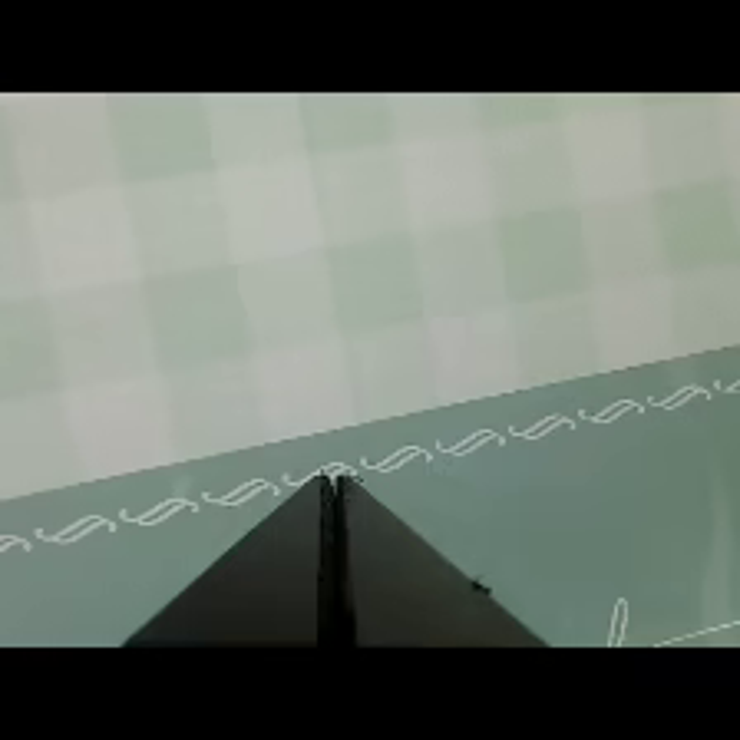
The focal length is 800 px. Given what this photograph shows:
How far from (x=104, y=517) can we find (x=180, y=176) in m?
0.147

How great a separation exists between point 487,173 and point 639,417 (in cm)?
13.4

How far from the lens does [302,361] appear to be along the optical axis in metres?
0.345

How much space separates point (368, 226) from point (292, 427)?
94 millimetres

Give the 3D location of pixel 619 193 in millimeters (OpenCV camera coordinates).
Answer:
(127, -88, 368)

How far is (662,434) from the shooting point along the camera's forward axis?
375mm

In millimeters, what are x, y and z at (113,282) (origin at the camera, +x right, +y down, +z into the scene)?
(-96, -42, 331)

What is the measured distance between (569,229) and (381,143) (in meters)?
0.095

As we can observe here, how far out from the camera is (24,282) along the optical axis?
0.326 meters

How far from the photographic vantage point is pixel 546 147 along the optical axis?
362 millimetres

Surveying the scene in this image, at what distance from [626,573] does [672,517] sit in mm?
35

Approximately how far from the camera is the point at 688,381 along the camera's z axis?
0.377 metres

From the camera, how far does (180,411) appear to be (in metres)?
0.337

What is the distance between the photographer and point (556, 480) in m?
0.367

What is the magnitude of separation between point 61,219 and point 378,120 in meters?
0.142

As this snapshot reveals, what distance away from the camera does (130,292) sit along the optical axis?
1.091 ft

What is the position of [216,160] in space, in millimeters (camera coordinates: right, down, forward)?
(-55, -95, 337)

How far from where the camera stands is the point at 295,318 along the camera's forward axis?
0.344 m
